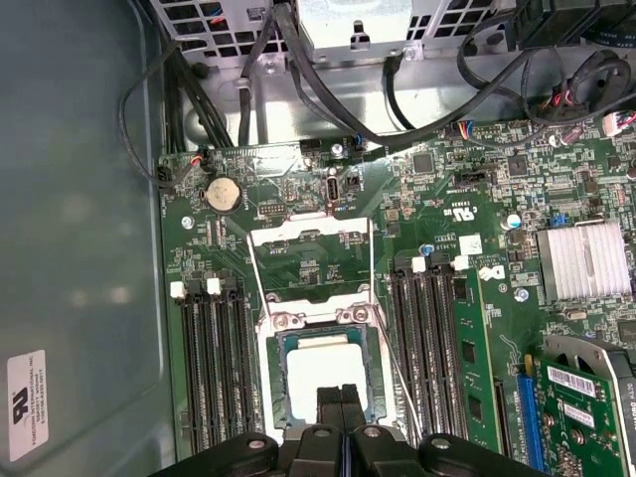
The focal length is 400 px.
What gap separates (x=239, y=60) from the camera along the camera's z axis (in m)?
0.260

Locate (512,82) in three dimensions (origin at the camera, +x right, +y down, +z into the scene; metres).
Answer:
(0.126, -0.102, 0.250)

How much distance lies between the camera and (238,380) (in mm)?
228

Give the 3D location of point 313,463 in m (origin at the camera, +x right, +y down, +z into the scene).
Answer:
(-0.001, 0.050, 0.089)

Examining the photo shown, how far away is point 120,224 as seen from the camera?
0.194 m

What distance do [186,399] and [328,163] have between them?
16.3cm

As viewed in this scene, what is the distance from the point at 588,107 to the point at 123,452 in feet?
1.044

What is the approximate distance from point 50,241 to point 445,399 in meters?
0.211

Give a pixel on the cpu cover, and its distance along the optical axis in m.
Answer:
(310, 224), 0.237 m

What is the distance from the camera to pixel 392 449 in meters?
0.098

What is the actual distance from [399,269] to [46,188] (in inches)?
6.78

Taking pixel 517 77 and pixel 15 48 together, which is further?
pixel 517 77

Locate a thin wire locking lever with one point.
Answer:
(396, 368)

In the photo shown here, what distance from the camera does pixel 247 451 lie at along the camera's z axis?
9.5 cm

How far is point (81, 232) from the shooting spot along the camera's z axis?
0.159 metres

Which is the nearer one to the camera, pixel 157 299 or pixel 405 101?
pixel 157 299

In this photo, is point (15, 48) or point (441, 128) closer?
point (15, 48)

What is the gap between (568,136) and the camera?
237 millimetres

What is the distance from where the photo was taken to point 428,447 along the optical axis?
3.91 inches

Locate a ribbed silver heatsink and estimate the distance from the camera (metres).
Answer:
[586,261], 0.228 metres
